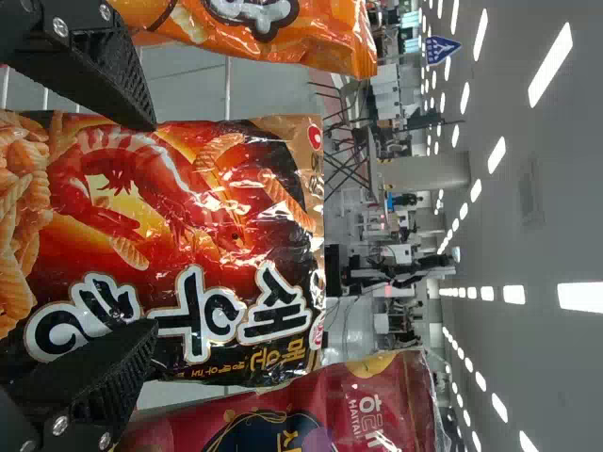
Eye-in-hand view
What's the camera depth reading for the bag located at (187,217), in cm? Number only. 18.0
Find the distance between the point at (190,362) and the camera. Use cm. Number only. 17.2
How far off is the point at (47,428) from whoever took this picture, in cm? Number only. 8.0
What's the camera depth reading for the point at (87,87), in cm? Number only. 12.3
Okay, how far behind the point at (187,439) does the point at (360,280) sit, in cm? Number only. 411.0
Where along the depth axis is the point at (18,145), counting from the camera, in cm? Number only. 17.6
